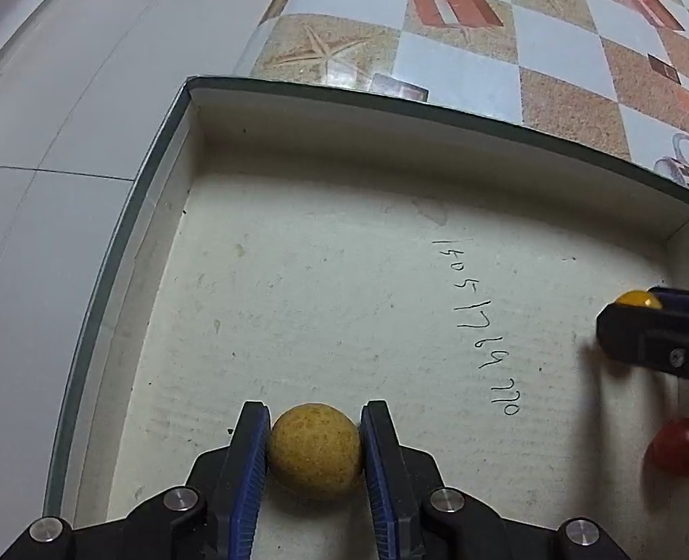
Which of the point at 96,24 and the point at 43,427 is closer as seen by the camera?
the point at 43,427

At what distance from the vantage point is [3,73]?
98.2cm

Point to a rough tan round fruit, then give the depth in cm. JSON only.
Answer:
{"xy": [313, 451], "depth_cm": 10.5}

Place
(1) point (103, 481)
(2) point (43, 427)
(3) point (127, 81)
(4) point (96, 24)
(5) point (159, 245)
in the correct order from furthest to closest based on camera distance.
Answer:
(4) point (96, 24)
(3) point (127, 81)
(2) point (43, 427)
(5) point (159, 245)
(1) point (103, 481)

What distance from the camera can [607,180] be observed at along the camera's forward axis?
0.145 meters

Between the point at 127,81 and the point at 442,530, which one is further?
the point at 127,81

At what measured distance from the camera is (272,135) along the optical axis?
0.155 m

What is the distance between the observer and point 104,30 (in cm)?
103.4

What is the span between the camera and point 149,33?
102.1 centimetres

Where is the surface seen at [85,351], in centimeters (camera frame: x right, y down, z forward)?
(-6.8, 1.8, 10.2)

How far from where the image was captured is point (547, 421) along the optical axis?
0.132 m

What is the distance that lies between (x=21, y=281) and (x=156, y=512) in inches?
36.16

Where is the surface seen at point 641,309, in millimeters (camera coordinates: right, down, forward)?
(92, 8, 116)

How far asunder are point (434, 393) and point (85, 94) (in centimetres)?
116.7

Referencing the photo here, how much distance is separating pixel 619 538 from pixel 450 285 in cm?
11.4

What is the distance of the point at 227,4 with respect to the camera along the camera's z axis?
1068 millimetres

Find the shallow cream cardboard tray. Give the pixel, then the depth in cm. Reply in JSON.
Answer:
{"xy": [312, 268], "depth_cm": 14.7}

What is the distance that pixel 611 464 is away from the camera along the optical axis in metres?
0.128

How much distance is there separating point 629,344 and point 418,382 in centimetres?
7.0
